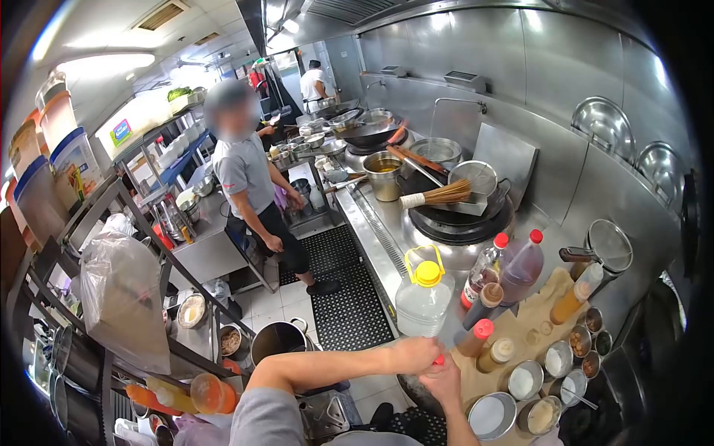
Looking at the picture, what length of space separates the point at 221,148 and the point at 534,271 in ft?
4.38

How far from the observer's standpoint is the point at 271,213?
1416 millimetres

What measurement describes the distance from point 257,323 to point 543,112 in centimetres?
234.7

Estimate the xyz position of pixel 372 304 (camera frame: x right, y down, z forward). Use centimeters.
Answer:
(18.3, 60.0, 164.7)

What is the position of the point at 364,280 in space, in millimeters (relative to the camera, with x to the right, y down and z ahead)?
(128, 446, 1815)

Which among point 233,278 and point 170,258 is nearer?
point 170,258

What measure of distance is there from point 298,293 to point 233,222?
79.9 cm

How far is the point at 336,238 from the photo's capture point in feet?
7.05

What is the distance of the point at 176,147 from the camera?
4.595 ft

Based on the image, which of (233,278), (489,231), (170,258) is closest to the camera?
(170,258)

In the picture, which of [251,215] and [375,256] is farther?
[251,215]

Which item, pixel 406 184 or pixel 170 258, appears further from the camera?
pixel 406 184

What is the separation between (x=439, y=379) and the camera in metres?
0.38

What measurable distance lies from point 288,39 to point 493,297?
291.1cm

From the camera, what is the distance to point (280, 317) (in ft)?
5.55

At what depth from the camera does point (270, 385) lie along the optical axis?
0.905 feet

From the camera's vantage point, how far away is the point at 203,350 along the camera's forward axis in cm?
65.2

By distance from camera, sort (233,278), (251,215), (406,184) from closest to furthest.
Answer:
1. (406,184)
2. (251,215)
3. (233,278)

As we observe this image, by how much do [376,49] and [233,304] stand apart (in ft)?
9.10

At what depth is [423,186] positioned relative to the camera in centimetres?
108.3

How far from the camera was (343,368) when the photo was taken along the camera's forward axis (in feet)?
1.06

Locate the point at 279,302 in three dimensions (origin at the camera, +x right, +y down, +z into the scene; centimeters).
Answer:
(-58.3, 66.1, 182.2)

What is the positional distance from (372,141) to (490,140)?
0.78m
